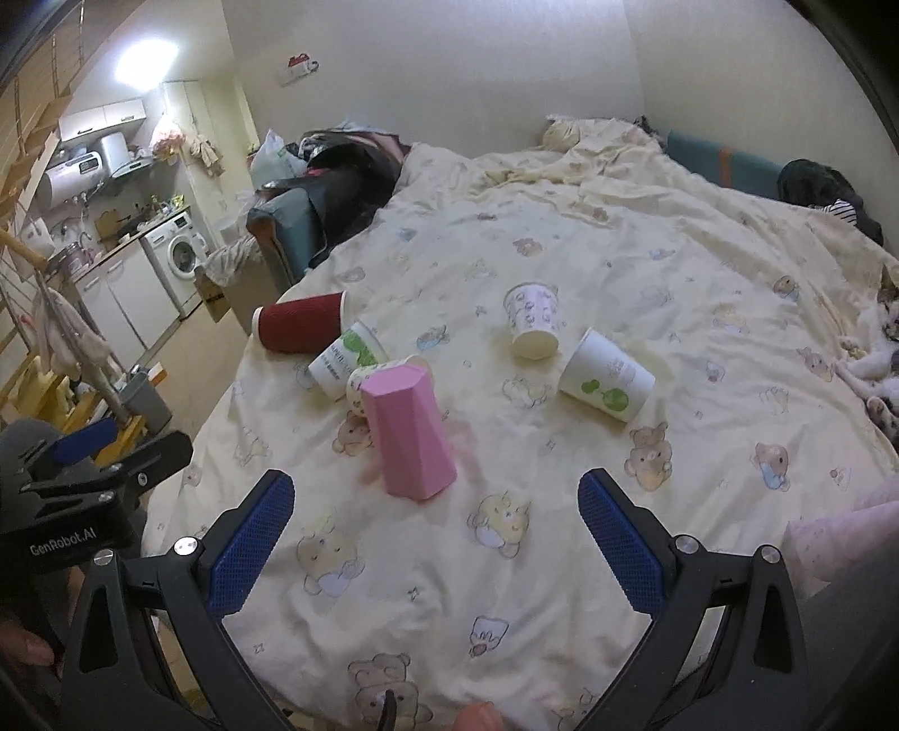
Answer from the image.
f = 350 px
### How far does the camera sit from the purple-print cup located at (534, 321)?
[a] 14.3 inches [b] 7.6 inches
[a]

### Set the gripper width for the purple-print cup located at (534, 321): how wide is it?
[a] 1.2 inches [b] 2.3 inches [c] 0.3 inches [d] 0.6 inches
[b]

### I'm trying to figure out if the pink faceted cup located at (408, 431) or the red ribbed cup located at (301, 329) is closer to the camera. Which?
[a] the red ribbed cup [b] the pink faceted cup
[b]

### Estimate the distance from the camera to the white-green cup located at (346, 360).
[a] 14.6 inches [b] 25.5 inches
[a]

